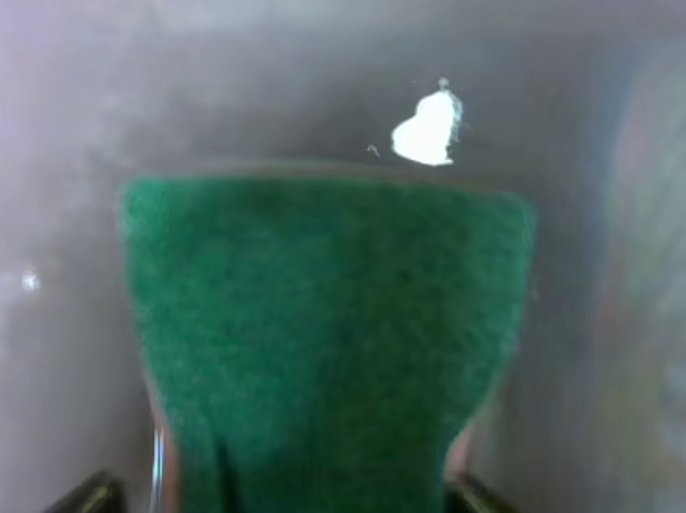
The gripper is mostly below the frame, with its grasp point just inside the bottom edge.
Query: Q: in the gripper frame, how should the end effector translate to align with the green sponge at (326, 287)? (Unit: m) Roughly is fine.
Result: 0.01 metres to the right, 0.04 metres up.
